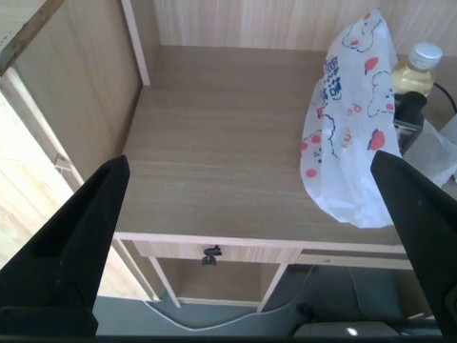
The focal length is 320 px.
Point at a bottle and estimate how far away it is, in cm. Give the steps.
Pixel: (413, 75)
Endpoints: (409, 90), (423, 43)
Size in pixels = √((423 - 409)² + (90 - 43)²) = 49 px
Real size ≈ 6.7 cm
Distance from the camera = focal length · real size / size in pixels = 320 · 6.7 / 49 = 43.8 cm
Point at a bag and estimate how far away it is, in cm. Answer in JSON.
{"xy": [349, 130], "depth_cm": 45.4}
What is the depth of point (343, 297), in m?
1.095
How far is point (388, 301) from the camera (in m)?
1.091
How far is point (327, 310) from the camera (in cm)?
107.1
